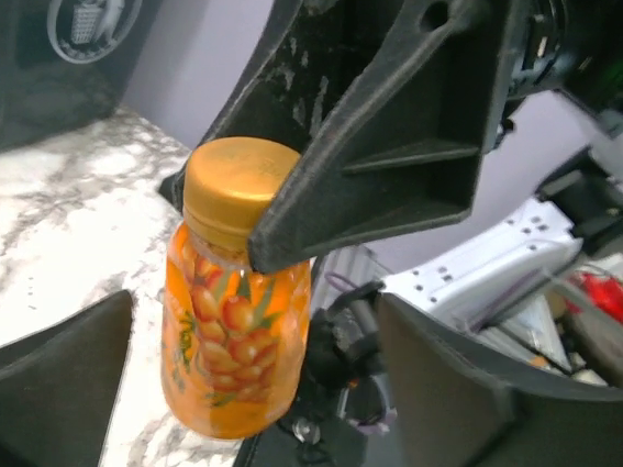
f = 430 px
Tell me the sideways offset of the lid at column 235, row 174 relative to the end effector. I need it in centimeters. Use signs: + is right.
-0.6
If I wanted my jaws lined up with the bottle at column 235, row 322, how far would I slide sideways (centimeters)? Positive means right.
-0.7
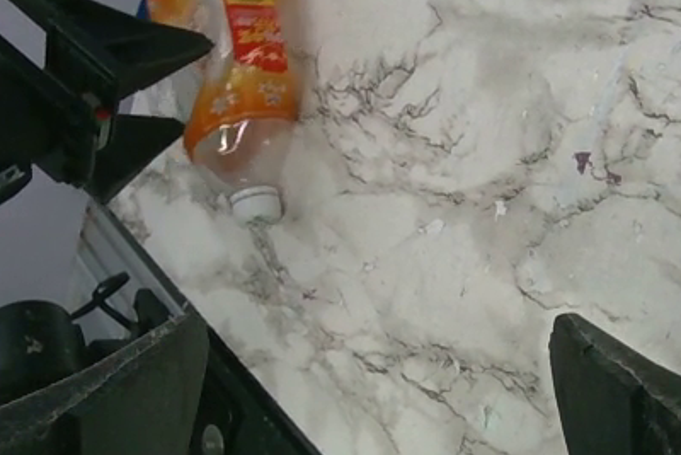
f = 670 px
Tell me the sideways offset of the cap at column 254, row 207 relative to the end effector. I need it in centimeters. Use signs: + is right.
-9.0
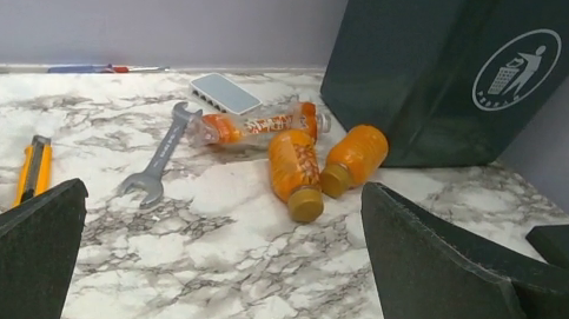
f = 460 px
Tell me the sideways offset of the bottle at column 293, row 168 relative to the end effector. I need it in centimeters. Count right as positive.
+6.7
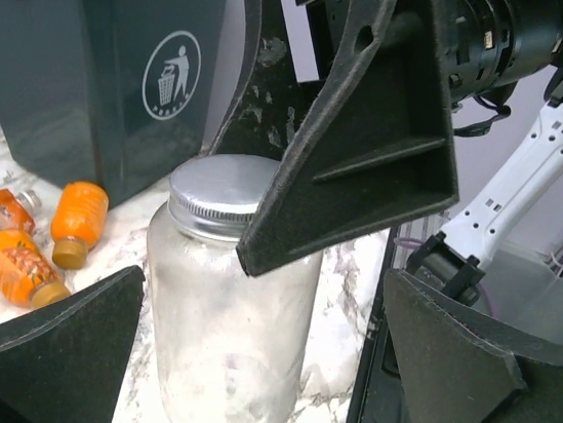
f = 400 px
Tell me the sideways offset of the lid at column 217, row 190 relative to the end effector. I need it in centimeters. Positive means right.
-1.6
